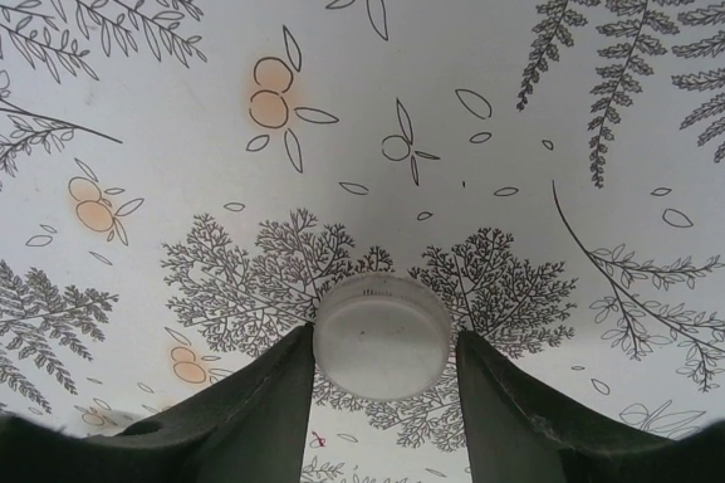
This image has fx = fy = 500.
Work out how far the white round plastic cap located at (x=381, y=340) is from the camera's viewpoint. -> 13.4cm.
